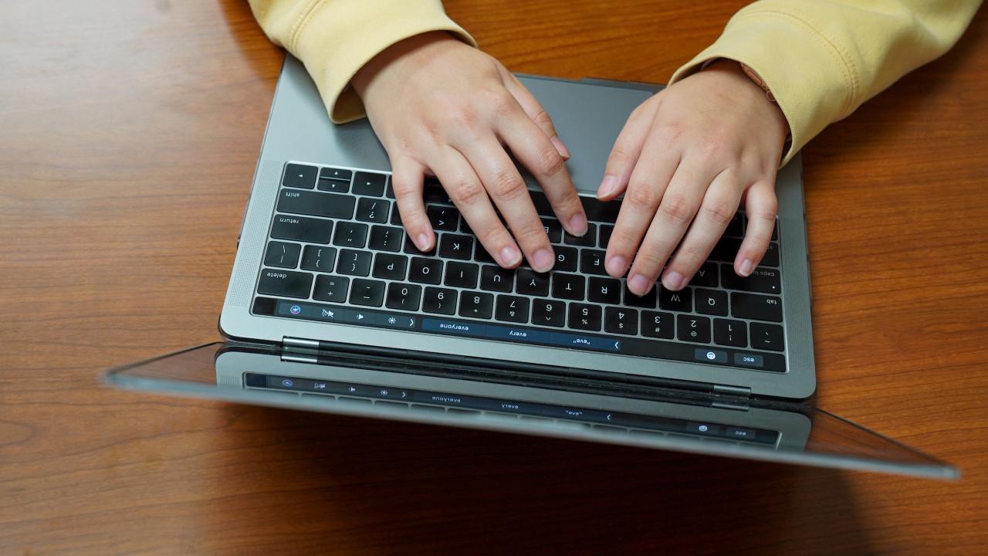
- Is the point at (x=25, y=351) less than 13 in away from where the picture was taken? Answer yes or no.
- No.
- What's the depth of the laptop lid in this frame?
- Approx. 15.6 in.
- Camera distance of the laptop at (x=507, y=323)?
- Approx. 17.4 in.
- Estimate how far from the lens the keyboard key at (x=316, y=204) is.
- Approx. 18.2 in.
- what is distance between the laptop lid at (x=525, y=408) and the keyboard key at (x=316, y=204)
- Approx. 5.8 in.
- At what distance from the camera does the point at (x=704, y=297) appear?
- Approx. 17.9 in.
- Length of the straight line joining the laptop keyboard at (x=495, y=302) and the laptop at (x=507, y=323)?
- Approx. 0.5 in.
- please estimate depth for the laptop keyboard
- Approx. 17.6 in.
